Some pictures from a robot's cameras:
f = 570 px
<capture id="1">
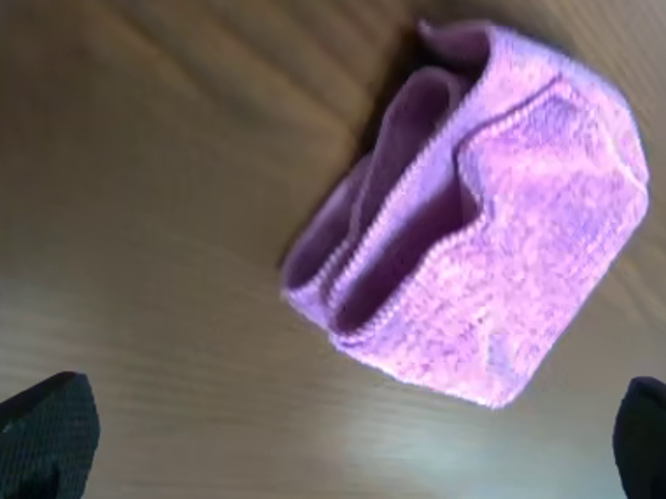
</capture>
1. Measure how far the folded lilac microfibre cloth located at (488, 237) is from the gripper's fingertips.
About 0.094 metres
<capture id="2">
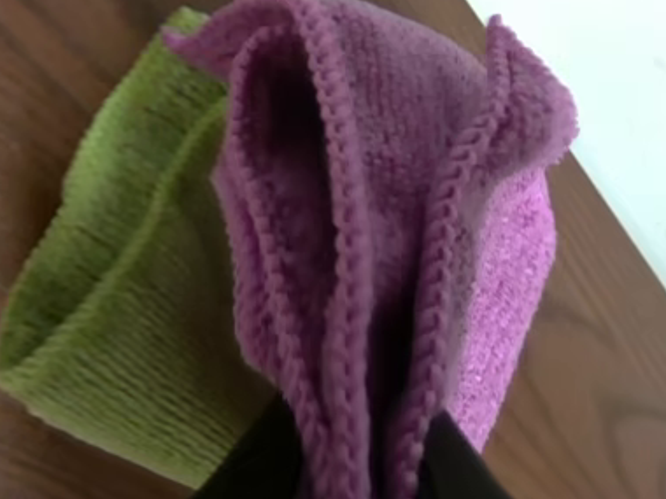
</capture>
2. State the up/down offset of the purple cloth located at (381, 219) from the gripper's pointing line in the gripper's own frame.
0.034 metres up
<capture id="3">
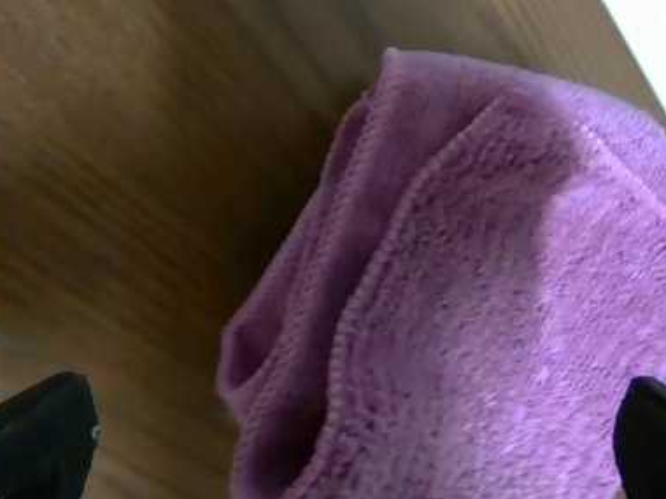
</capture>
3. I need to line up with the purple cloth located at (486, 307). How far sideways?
0.036 metres right
